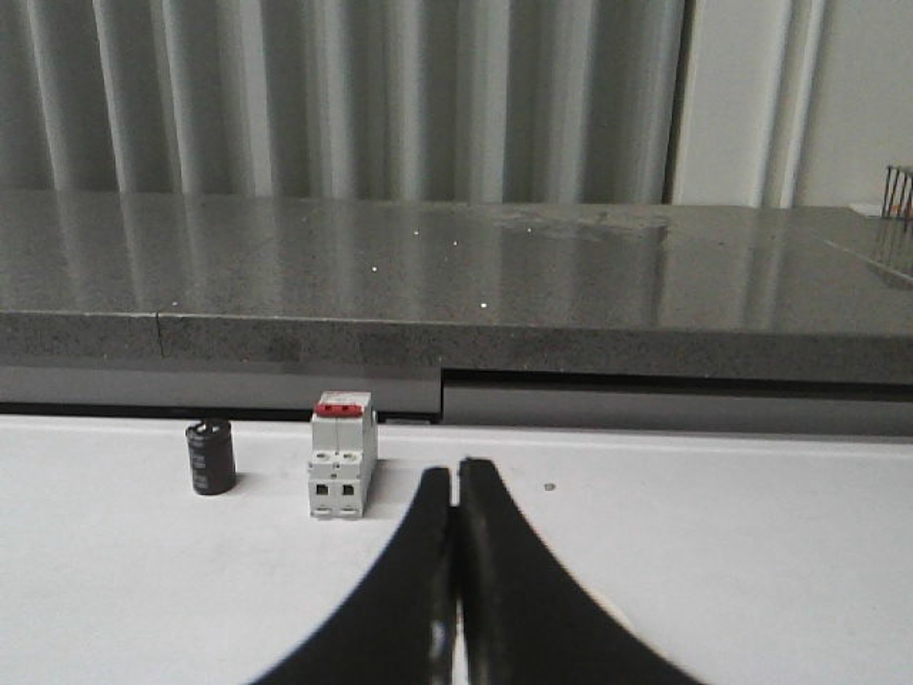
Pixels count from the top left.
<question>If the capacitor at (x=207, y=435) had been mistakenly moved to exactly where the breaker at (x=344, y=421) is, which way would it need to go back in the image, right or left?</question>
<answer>left</answer>
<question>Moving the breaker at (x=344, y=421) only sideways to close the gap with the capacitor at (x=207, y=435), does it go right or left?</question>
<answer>left</answer>
